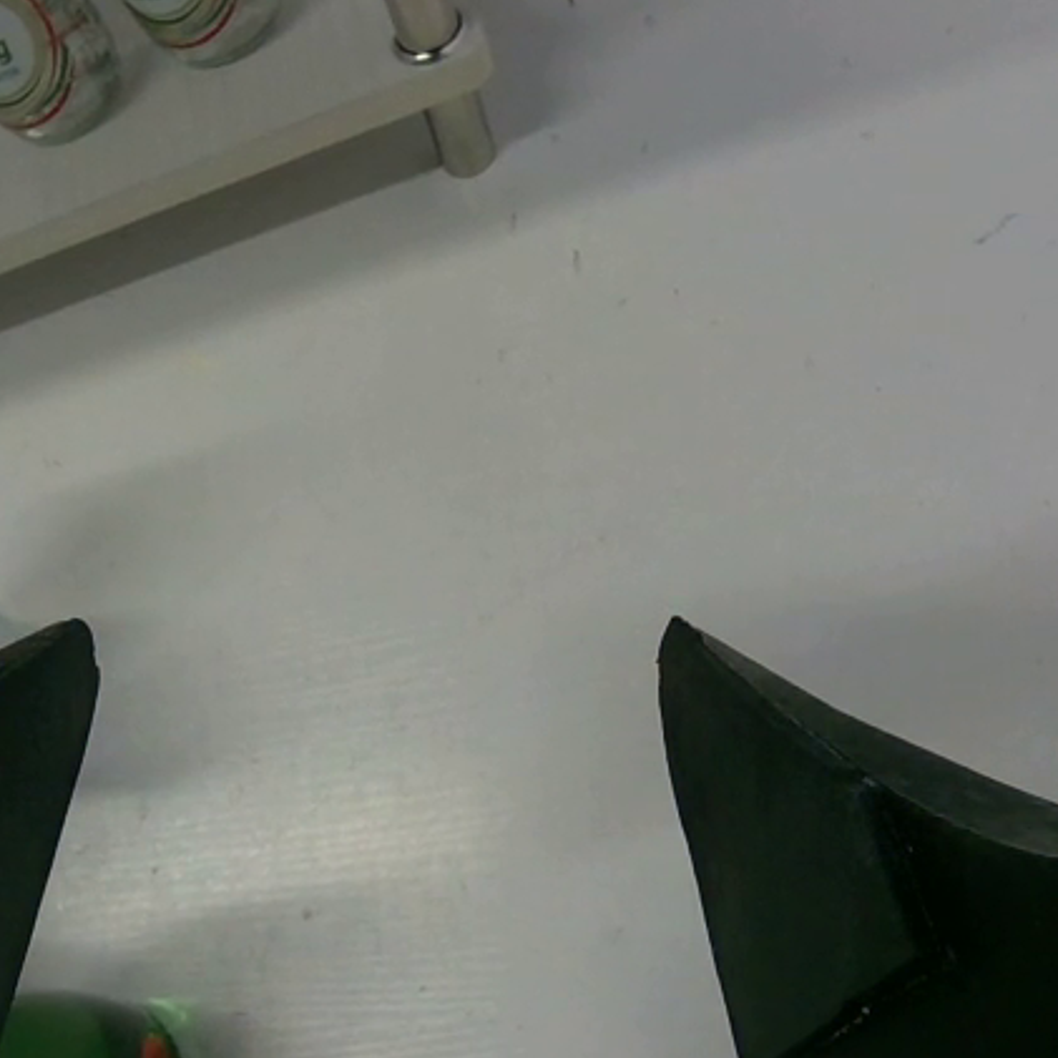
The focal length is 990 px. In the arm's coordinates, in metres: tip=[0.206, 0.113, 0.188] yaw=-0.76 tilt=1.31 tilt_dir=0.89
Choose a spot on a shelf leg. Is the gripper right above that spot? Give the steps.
Shelf leg: at (418, 1)
Spot straight below the gripper: (573, 821)
Error right in the picture: about -0.023 m
Error up in the picture: about 0.277 m
Picture right, in the arm's axes = (cos(yaw), sin(yaw)) = (cos(-0.76), sin(-0.76)) = (0.725, -0.689)
Picture up, in the arm's axes = (-sin(yaw), cos(yaw)) = (0.689, 0.725)
Move = error right * picture right + error up * picture up = -0.023 * (0.725, -0.689) + 0.277 * (0.689, 0.725) = (0.174, 0.217) m
Target = tip + move = (0.206, 0.113) + (0.174, 0.217) = (0.380, 0.330) m
Distance to move = sqrt(0.174^2 + 0.217^2) = 0.278 m
Lined up (within 0.02 m)? 0.278 >= 0.02, so no
